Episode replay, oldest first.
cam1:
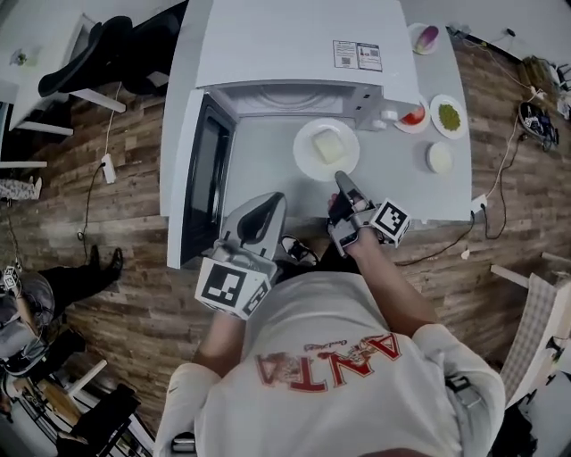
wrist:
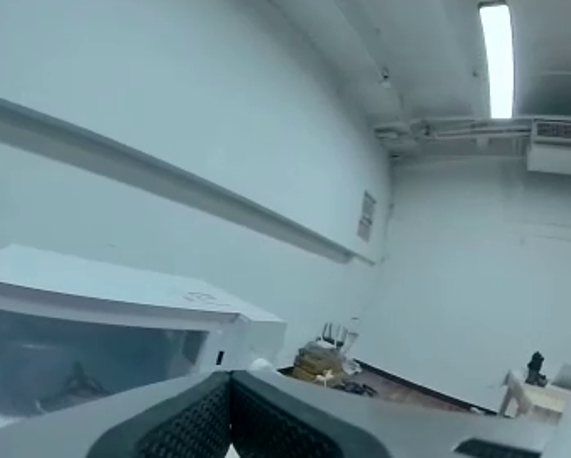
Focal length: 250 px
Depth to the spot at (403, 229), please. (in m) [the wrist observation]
The spot at (403, 229) has a depth from the camera of 3.51 metres.
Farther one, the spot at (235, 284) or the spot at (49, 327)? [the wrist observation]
Of the spot at (235, 284) and the spot at (49, 327), the more remote from the camera is the spot at (235, 284).
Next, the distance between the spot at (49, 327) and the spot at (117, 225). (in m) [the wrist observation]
The straight-line distance between the spot at (49, 327) and the spot at (117, 225) is 0.94 metres.
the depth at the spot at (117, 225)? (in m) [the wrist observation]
Seen from the camera, the spot at (117, 225) lies at a depth of 1.15 metres.
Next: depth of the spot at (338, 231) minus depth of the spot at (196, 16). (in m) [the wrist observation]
The distance from the camera to the spot at (338, 231) exceeds that to the spot at (196, 16) by 1.34 metres.
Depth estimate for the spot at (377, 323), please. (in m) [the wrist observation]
The camera sees the spot at (377, 323) at a depth of 3.33 metres.
